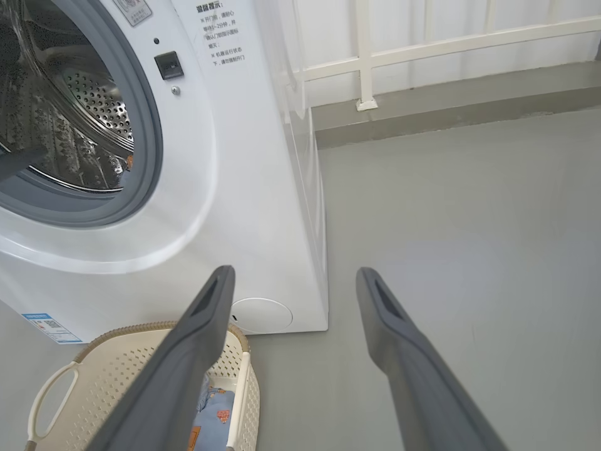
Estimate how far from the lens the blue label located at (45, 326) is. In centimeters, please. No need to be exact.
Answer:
55
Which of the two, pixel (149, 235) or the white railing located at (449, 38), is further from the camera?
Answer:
white railing located at (449, 38)
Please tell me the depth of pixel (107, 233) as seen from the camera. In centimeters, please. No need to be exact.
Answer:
42
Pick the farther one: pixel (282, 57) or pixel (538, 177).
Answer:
pixel (538, 177)
